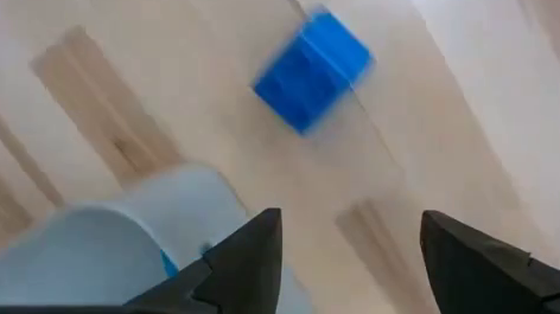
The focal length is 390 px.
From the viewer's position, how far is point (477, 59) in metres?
0.17

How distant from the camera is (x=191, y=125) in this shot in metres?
0.20

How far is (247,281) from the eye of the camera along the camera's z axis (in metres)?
0.07

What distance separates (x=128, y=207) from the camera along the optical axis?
133mm

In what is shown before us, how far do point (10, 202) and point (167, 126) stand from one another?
109 millimetres

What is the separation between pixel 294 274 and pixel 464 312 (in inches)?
5.75

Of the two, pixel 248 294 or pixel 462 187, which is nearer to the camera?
pixel 248 294

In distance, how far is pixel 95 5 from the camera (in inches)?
7.71

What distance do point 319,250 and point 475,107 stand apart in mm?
108

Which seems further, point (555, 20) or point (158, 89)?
point (158, 89)

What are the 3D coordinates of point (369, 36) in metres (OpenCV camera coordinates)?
(0.042, -0.056, 0.175)

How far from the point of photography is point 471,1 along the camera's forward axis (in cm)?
16.2

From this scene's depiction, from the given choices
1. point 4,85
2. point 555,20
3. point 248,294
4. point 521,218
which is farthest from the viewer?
point 4,85

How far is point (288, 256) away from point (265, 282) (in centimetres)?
13.0

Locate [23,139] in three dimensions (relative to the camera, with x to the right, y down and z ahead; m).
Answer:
(-0.138, -0.010, 0.223)

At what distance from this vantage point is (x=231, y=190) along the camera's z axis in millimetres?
207

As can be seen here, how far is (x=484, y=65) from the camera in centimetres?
16.8
